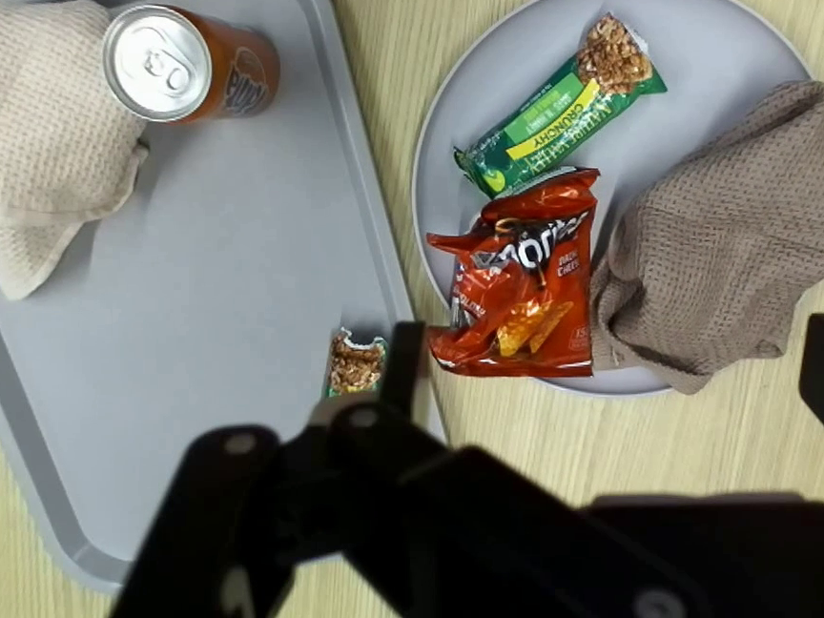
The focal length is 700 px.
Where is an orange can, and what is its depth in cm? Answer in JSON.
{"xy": [193, 68], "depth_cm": 33.6}
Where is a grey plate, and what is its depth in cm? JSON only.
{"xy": [722, 56], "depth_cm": 42.5}
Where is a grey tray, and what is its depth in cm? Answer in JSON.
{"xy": [162, 347], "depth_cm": 47.9}
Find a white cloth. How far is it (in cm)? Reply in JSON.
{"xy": [27, 166], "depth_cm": 38.1}
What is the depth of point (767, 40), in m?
0.41
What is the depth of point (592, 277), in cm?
44.9
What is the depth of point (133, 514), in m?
0.51
